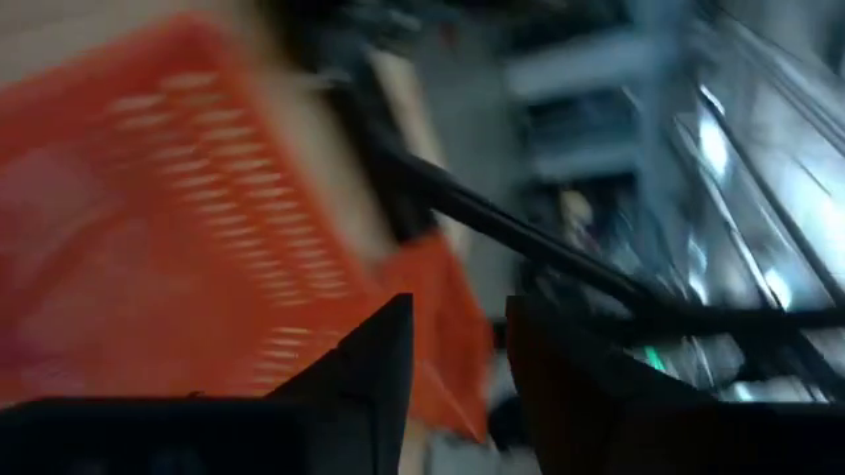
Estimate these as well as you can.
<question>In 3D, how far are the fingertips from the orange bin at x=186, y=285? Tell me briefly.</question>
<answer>Something like 5.2in.</answer>
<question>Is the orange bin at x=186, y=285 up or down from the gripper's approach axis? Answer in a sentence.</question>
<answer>Shift down.</answer>
